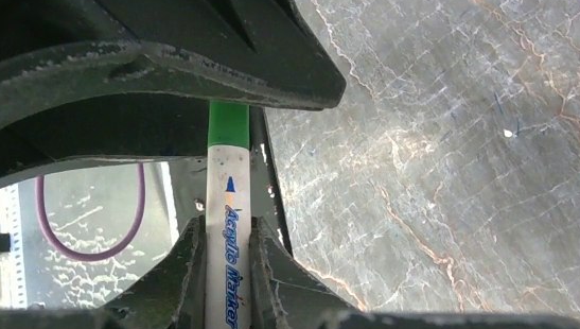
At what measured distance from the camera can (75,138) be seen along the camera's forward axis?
0.133 m

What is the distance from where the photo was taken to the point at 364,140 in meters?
0.319

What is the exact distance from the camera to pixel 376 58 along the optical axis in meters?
0.317

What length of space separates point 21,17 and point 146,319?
56 mm

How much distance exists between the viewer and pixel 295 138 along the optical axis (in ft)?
1.157

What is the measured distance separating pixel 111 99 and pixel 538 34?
0.751 feet

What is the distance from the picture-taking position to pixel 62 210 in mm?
551

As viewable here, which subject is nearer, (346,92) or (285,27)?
(285,27)

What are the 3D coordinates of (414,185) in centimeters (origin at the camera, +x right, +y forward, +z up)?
(7.6, 29.7, -1.3)

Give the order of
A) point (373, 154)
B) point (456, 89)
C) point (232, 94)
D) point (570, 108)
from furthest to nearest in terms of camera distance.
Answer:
point (373, 154), point (456, 89), point (570, 108), point (232, 94)

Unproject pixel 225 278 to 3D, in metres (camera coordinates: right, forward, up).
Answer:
(-0.017, 0.118, -0.030)

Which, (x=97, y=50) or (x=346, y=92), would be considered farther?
(x=346, y=92)

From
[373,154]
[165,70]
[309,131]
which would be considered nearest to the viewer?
[165,70]

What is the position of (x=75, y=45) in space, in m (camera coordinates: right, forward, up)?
(-0.035, 0.072, 0.020)

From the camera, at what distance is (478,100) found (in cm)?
27.9

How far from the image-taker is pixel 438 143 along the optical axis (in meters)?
0.290

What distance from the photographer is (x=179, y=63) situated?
0.094 m

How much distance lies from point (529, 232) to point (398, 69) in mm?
124

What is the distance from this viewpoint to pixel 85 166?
0.465 feet

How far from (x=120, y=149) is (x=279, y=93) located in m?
0.057

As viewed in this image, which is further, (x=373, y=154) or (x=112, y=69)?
(x=373, y=154)

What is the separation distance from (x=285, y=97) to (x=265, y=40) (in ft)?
0.052

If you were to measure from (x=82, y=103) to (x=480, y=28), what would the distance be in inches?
9.16
